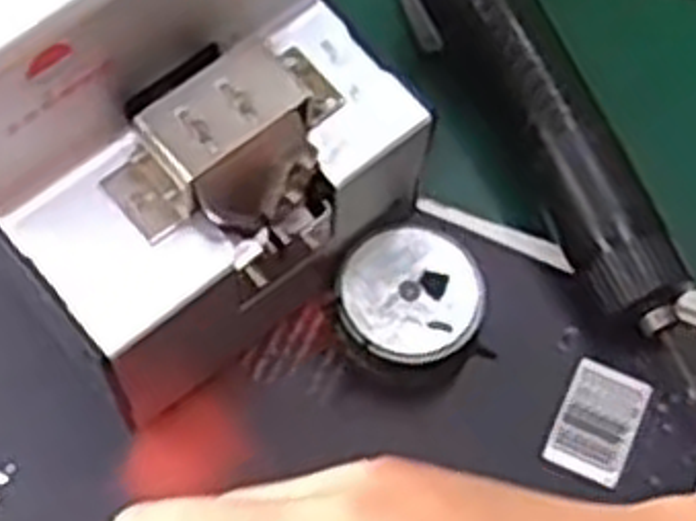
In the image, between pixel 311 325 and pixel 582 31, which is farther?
pixel 582 31

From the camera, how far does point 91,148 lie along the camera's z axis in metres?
0.370

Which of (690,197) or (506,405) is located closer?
(506,405)

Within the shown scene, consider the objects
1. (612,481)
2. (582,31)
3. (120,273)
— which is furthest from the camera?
(582,31)

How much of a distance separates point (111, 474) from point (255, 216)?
0.105m

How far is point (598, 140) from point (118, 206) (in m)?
0.171

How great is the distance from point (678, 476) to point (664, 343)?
4.4 cm

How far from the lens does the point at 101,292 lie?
0.362m

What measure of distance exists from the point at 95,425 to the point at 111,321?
0.074 metres

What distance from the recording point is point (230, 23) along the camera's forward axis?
385 millimetres

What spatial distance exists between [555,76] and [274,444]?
160 millimetres

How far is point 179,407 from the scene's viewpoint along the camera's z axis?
428 millimetres

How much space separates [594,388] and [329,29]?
151 mm

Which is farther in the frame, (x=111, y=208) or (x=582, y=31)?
(x=582, y=31)

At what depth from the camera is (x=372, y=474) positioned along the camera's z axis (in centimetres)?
29.8

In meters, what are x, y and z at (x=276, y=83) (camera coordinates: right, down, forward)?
(-0.020, -0.050, 0.364)

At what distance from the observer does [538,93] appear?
1.472ft

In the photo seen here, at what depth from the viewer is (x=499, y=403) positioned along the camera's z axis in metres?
0.434

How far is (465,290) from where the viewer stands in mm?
418

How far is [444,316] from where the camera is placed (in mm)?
415

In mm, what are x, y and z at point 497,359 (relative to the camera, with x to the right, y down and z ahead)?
(51, 34, 439)

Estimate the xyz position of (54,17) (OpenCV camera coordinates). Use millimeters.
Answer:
(-75, -62, 327)

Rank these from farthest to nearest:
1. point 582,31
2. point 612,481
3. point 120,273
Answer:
point 582,31 > point 612,481 > point 120,273
